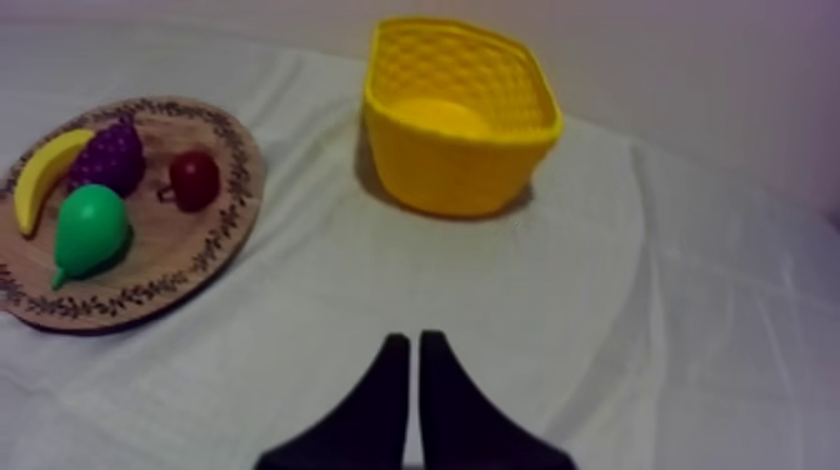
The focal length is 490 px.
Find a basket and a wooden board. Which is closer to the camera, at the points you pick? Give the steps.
Basket: at (461, 113), depth ≈ 57.3 cm
Wooden board: at (185, 245), depth ≈ 36.6 cm
Comparison: 36.6 < 57.3
Closer: wooden board
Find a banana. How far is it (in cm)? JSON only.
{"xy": [48, 165], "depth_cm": 36.0}
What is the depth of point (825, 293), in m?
0.506
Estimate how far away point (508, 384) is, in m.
0.349
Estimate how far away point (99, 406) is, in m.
0.265
